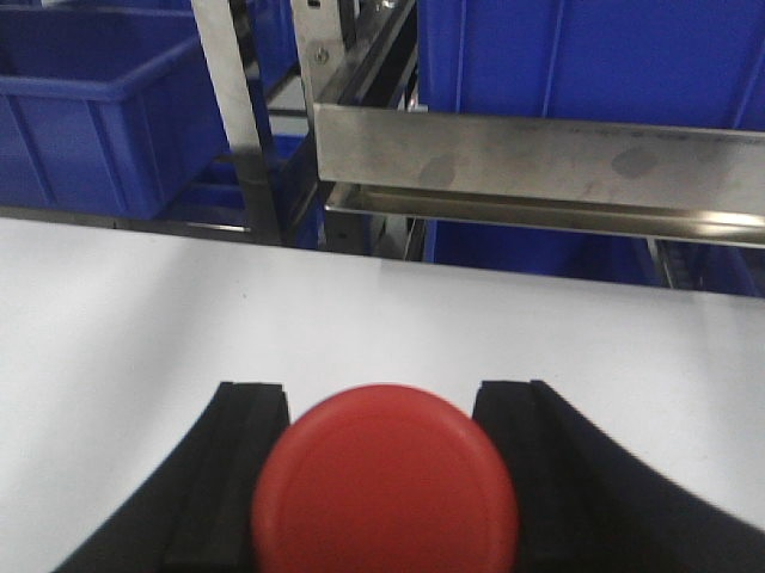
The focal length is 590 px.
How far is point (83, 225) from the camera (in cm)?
73.6
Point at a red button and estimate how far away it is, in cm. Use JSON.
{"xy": [386, 482], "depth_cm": 8.6}
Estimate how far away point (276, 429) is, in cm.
10.3
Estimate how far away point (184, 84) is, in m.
0.75
